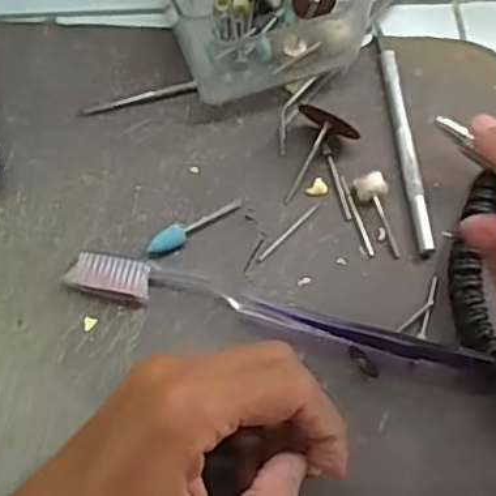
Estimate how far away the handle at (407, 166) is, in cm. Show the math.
Edge pixels: (385, 49), (429, 256)
Actual span ≈ 10.6 cm
Apparent span = √((429 − 385)² + (256 − 49)²) = 212 px
Focal length ≈ 730 px
Distance from the camera = focal length × actual span ÷ apparent span = 730 × 10.6 ÷ 212 = 36.5 cm
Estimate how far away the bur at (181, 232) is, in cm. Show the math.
Edge pixels: (149, 256), (235, 199)
Actual span ≈ 4.9 cm
Apparent span = √((235 − 149)² + (256 − 199)²) = 103 px
Distance from the camera = focal length × actual span ÷ apparent span = 730 × 4.9 ÷ 103 = 34.7 cm
